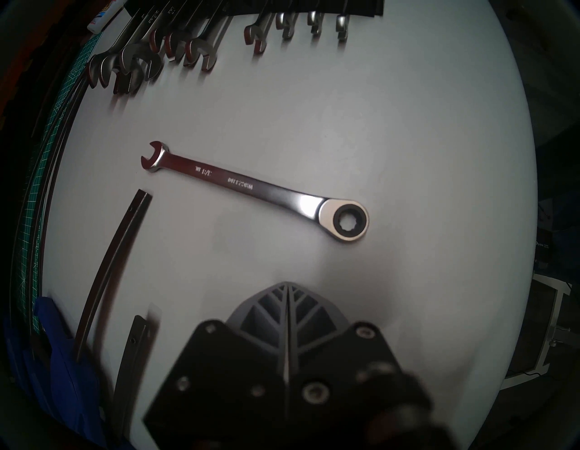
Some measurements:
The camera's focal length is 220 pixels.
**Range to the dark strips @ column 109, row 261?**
Roughly 5.4 in

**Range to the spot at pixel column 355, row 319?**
Roughly 4.4 in

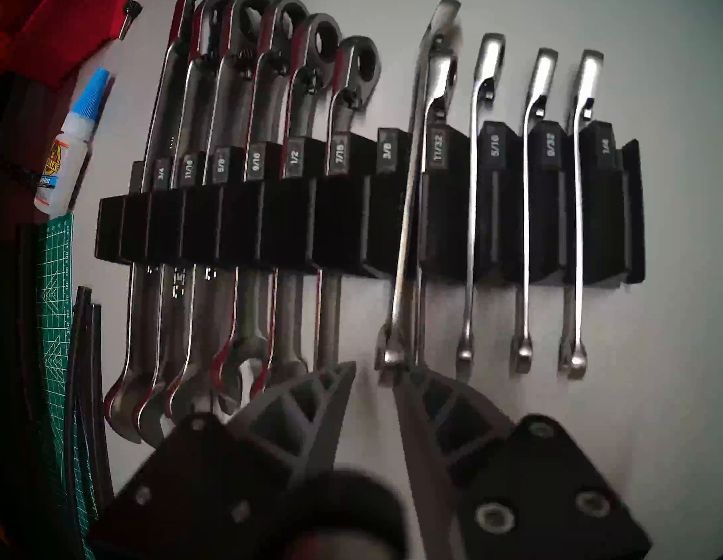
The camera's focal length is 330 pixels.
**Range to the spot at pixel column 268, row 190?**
Roughly 4.7 in

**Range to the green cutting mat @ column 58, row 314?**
Roughly 8.0 in

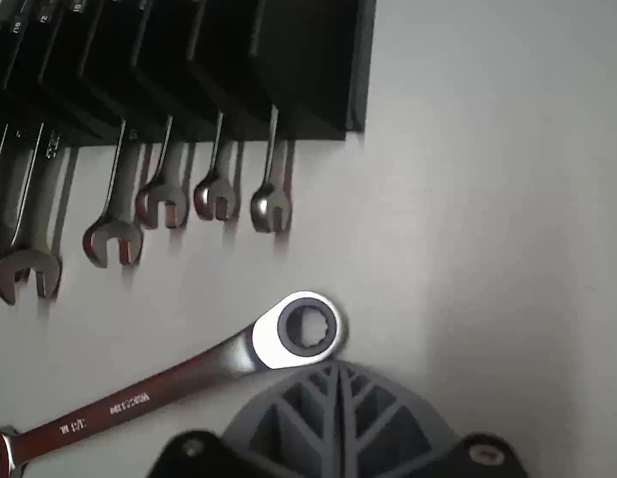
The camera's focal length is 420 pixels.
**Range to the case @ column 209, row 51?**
Roughly 4.3 in

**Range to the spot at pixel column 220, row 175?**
Roughly 5.1 in

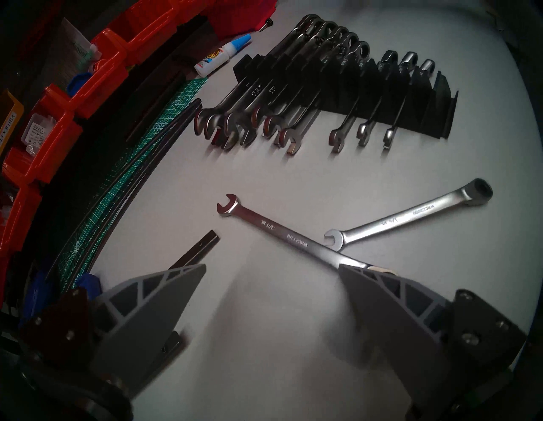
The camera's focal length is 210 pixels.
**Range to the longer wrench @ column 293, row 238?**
Roughly 5.8 in

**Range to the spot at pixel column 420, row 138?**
Roughly 6.0 in

